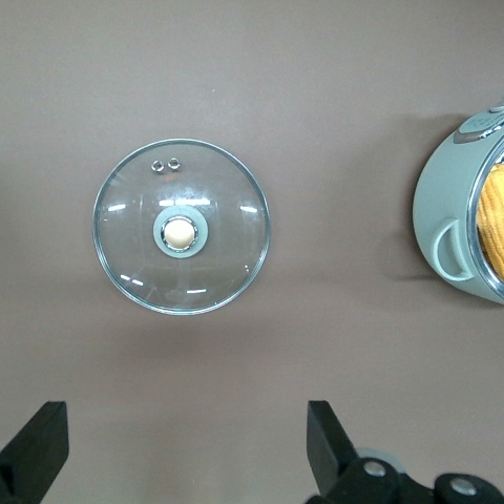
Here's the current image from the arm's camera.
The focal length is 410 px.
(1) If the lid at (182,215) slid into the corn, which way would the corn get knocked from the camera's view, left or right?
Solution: right
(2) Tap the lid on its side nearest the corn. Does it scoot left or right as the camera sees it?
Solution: left
